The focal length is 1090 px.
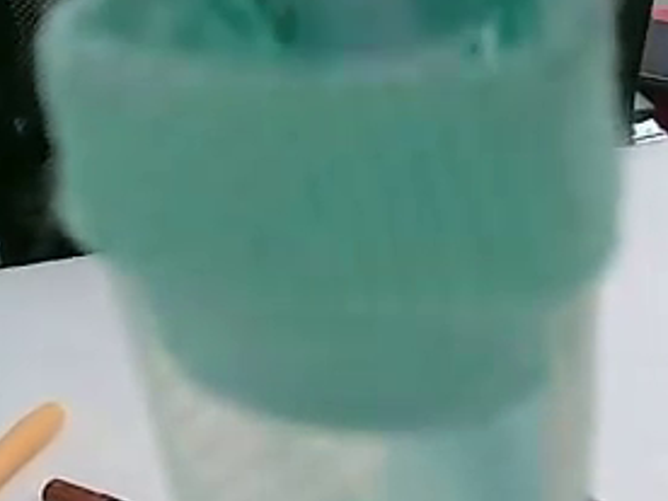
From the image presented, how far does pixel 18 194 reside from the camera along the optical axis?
70.1 cm

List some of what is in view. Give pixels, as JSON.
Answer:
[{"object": "mint fabric pouch", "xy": [349, 240]}]

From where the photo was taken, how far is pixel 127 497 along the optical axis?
33.7 cm

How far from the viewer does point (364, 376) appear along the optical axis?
10.6cm

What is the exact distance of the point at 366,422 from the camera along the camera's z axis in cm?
10.8

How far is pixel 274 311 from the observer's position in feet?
0.345

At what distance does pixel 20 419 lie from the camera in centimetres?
38.0

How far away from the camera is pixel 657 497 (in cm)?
29.2

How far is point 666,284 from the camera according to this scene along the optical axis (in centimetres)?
37.3
